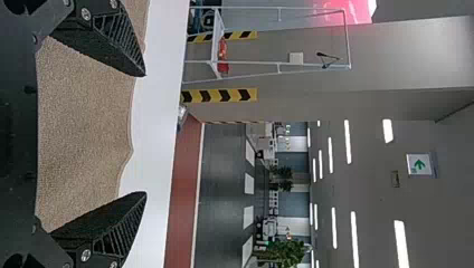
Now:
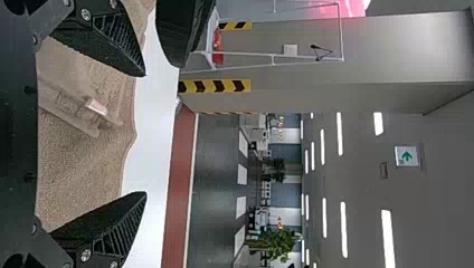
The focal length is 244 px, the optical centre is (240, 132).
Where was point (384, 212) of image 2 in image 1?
[396, 223]
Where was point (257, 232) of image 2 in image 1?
[265, 243]
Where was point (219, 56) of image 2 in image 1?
[224, 65]
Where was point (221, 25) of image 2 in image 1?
[227, 34]
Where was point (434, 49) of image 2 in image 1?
[445, 54]
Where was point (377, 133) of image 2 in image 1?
[386, 141]
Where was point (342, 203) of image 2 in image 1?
[352, 213]
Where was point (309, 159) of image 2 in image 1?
[316, 167]
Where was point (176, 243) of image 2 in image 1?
[182, 256]
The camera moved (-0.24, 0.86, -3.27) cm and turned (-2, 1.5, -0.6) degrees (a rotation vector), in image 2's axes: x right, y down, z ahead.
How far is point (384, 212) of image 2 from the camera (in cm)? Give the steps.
In image 1: (396, 223)
Lens distortion: small
With the camera's turn undone = (396, 223) rotated by (2, -1.5, 0.6) degrees = (384, 214)
Shift in y = 214 - 212 = 2 px, too small to triangulate
Depth by eye ~ 357.7 cm
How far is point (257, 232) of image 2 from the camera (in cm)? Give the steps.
In image 1: (265, 243)
Lens distortion: small
With the camera's turn undone = (265, 243) rotated by (2, -1.5, 0.6) degrees = (257, 233)
Shift in y = 233 - 232 = 1 px, too small to triangulate
Depth by eye ~ 867.8 cm
